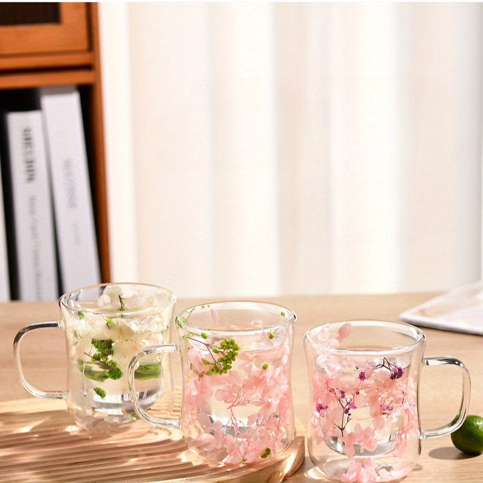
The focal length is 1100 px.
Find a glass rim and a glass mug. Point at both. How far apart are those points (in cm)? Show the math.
Glass rim: pixel (370, 323), depth ~ 78.9 cm
Glass mug: pixel (231, 380), depth ~ 71.9 cm
Gap in the image plane ~ 10.4 cm
Depth gap = 78.9 - 71.9 = 7.0 cm
Distance = sqrt(gap in the image plane**2 + depth gap**2) = sqrt(10.4**2 + 7.0**2) = 12.5 cm
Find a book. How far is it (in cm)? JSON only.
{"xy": [69, 187], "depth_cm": 162.0}
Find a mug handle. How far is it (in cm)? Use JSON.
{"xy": [463, 398], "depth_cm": 74.0}
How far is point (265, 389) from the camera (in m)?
0.723
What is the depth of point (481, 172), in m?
1.819
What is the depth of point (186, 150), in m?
1.768
